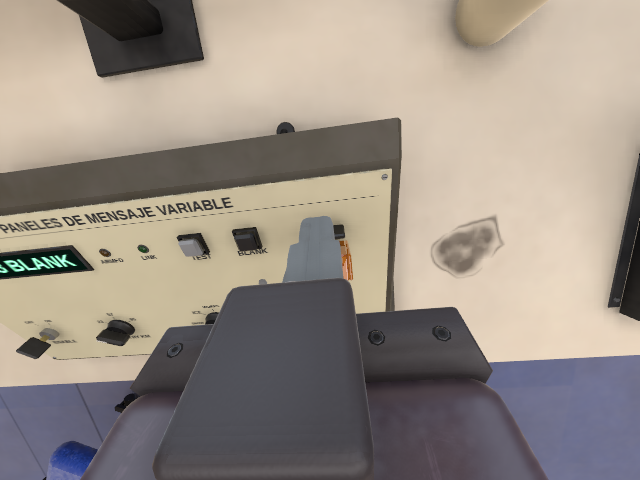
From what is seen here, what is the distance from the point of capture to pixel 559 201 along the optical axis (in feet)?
1.128

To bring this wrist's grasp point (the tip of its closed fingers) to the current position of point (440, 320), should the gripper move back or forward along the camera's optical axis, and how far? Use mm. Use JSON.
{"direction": "back", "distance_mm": 92}

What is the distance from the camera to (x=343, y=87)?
323 millimetres

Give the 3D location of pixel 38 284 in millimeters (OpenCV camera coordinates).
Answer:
(-383, 60, 312)

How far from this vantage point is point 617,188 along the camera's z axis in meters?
0.335

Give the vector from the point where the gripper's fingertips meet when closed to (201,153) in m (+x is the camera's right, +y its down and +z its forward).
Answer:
(-0.115, -0.081, 0.066)

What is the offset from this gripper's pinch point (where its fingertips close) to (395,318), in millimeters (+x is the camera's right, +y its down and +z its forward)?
(24, 28, -89)

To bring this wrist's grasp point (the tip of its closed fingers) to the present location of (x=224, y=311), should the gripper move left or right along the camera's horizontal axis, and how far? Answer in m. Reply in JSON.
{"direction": "left", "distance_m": 0.021}

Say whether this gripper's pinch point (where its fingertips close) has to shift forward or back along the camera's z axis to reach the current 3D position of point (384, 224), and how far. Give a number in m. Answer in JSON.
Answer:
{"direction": "forward", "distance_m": 0.092}

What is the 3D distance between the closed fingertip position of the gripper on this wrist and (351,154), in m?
0.101

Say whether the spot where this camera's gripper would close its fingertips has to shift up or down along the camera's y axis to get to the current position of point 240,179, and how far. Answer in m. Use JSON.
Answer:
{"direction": "up", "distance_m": 0.056}

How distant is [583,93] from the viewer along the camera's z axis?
0.308 m

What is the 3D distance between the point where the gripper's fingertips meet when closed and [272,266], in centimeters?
14.7

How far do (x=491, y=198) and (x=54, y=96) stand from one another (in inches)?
26.84

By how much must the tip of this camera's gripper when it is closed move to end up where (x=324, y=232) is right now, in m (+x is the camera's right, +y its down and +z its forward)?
(0.003, 0.000, -0.026)

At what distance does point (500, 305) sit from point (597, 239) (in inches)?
6.67

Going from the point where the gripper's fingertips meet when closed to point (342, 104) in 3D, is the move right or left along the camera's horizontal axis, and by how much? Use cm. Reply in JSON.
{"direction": "right", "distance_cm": 3.3}

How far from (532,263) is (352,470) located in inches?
18.90

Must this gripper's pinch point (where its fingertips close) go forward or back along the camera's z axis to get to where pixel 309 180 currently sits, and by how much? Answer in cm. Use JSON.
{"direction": "forward", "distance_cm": 6.6}

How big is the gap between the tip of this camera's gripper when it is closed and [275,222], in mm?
106
